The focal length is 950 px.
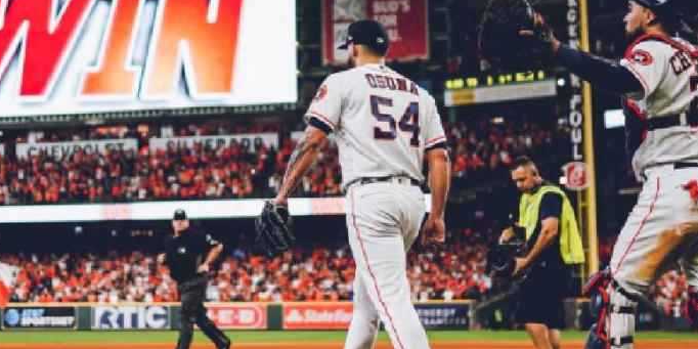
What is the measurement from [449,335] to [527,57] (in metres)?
17.4

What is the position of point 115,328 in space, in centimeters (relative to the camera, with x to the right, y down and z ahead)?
(-633, 416, 2562)

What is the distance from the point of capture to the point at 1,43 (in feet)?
116

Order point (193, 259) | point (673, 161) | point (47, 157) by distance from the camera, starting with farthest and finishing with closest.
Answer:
1. point (47, 157)
2. point (193, 259)
3. point (673, 161)

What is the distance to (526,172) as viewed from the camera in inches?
359

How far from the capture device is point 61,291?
30.8 metres

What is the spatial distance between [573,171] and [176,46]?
17.2 meters

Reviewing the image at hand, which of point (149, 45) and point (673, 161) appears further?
point (149, 45)

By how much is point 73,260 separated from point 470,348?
21.2m

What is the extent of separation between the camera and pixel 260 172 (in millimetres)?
33895

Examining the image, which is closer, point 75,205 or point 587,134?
point 587,134

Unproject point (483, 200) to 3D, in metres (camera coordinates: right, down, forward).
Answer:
(4.50, 0.85, 32.19)

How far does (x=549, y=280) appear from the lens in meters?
9.08

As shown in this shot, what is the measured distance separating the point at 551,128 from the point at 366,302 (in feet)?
96.9

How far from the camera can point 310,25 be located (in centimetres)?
3565

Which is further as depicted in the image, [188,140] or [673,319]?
[188,140]

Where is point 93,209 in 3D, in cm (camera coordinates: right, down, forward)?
(-879, 120, 3246)

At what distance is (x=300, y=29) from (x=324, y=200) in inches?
299

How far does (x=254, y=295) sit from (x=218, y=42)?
991 centimetres

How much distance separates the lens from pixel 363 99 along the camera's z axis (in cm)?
580

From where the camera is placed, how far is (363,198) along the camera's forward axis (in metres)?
5.68

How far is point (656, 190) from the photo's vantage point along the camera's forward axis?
5.04 metres

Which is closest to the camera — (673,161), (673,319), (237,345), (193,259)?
(673,161)
